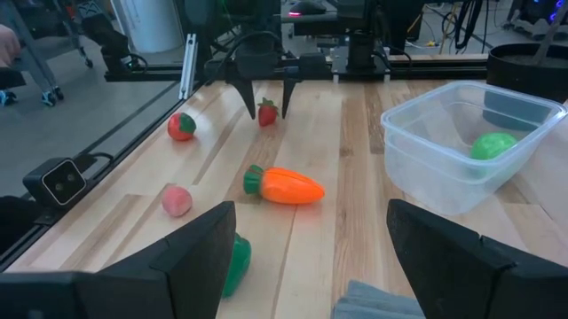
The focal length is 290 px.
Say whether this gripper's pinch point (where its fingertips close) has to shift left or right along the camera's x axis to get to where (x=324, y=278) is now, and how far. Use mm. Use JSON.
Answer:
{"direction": "right", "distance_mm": 24}

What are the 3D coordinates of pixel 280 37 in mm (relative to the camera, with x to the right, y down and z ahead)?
(-6, -175, 410)

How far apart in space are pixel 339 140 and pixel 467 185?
0.660 ft

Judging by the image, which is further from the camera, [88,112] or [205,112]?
[88,112]

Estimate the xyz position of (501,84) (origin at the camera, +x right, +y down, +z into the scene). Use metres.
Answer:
(0.308, -0.108, 0.406)

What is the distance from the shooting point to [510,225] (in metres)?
0.286

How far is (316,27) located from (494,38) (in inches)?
138.61

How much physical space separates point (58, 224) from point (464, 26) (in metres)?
1.599

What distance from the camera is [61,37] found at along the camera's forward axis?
3.719 metres

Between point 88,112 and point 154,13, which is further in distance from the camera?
point 154,13

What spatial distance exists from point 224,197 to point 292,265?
12.7cm

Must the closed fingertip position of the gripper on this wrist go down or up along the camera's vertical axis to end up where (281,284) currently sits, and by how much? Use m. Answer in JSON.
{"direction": "down", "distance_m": 0.089}

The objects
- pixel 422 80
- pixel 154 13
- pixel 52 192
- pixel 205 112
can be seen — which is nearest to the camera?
pixel 52 192

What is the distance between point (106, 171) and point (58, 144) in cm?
252.2

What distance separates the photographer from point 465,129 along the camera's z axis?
0.393 metres

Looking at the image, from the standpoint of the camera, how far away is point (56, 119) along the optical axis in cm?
276.6

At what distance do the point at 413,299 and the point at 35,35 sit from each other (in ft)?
15.380

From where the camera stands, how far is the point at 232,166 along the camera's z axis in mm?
400

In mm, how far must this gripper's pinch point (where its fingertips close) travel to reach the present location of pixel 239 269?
161

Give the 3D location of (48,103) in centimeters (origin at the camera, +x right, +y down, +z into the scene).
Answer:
(-256.7, -62.7, 312.0)

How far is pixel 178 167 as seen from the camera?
16.02 inches

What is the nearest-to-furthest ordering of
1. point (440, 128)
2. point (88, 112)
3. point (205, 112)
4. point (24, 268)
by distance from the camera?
point (24, 268) → point (440, 128) → point (205, 112) → point (88, 112)

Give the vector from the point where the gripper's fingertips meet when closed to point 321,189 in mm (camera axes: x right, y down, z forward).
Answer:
(30, 13, 208)

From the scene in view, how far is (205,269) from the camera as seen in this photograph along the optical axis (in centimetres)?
7.7

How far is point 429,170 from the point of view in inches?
11.00

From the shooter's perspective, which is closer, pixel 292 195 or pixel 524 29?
pixel 292 195

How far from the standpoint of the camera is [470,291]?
6.5 centimetres
